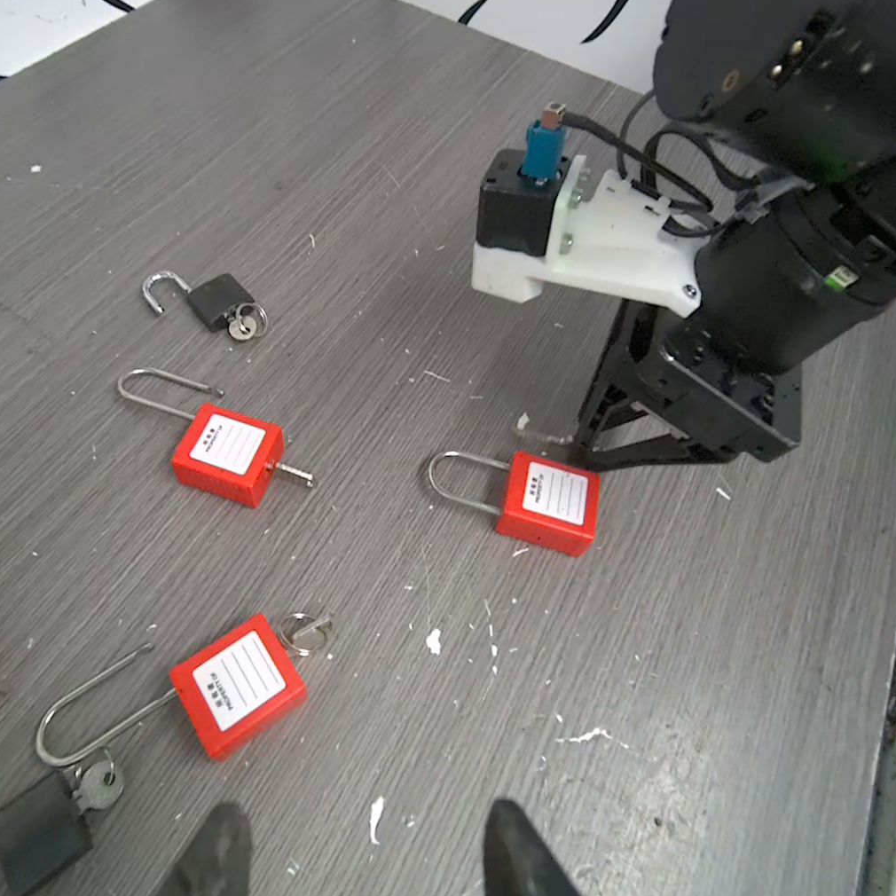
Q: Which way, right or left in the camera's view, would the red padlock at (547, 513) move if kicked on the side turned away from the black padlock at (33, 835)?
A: left
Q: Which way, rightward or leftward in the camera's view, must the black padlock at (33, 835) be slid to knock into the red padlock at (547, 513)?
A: rightward
